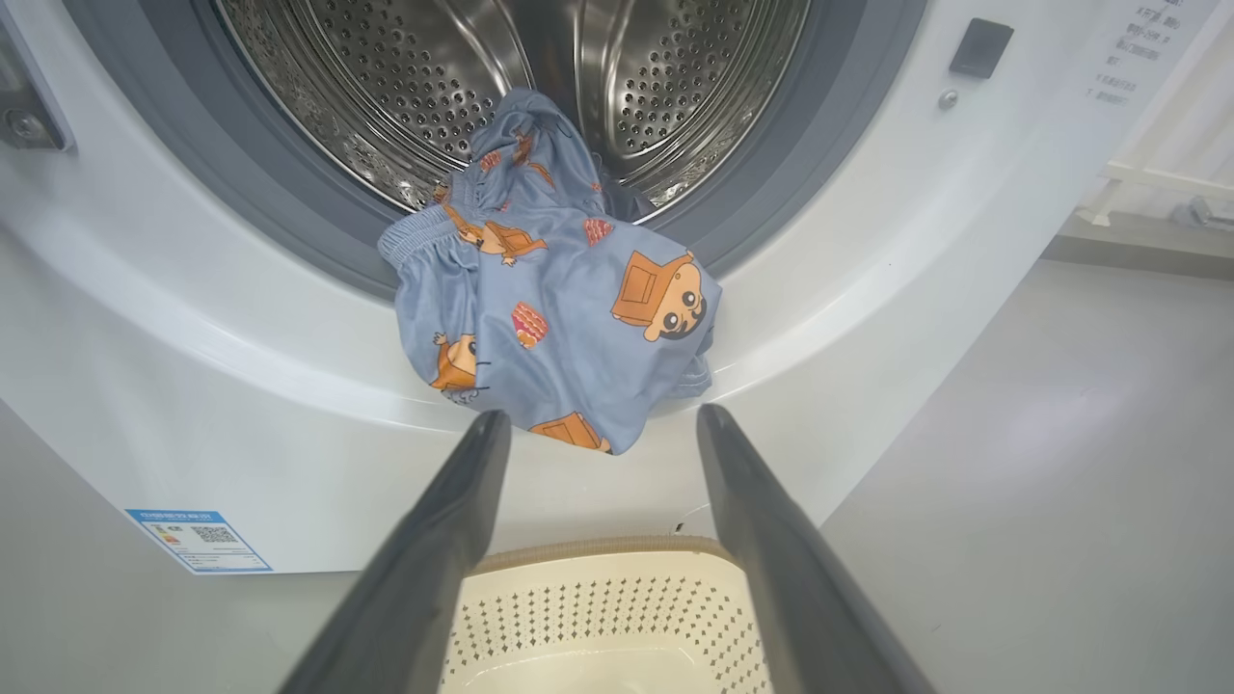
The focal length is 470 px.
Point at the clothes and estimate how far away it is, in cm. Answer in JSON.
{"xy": [603, 416], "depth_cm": 22.1}
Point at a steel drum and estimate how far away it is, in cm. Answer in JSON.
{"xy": [674, 78], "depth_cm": 49.6}
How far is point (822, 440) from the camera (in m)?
0.333
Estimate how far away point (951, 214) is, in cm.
22.4
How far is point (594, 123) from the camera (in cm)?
51.5
